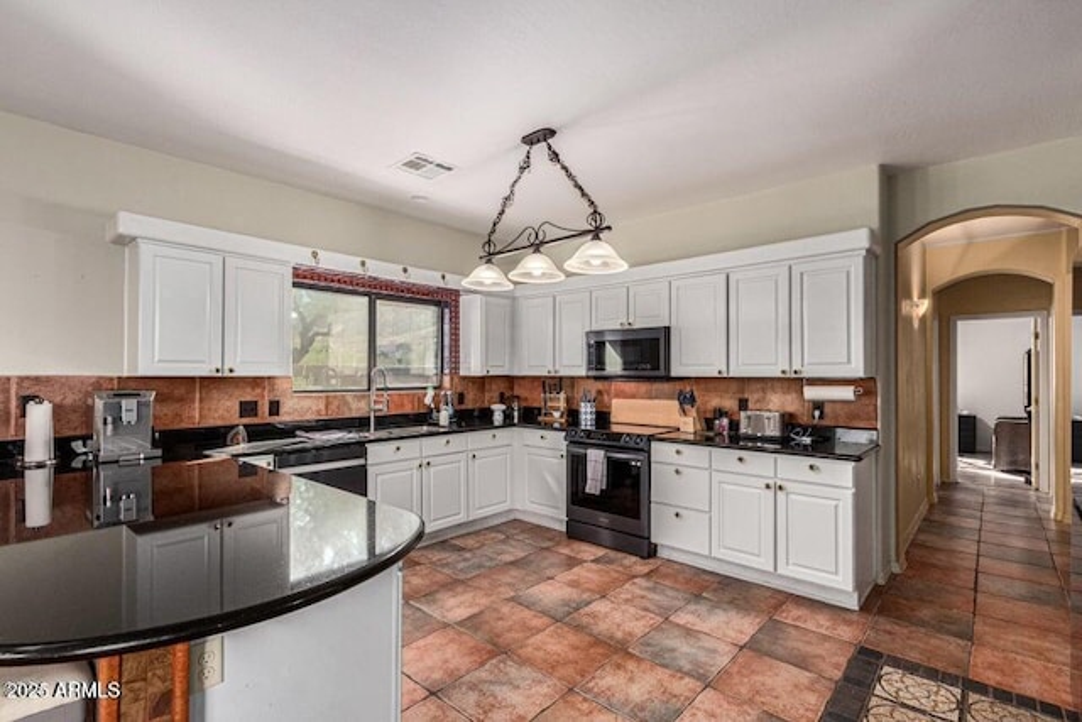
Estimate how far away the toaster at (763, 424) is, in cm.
376.3
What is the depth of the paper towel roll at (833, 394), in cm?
351.6
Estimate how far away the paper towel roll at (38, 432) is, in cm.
268.0
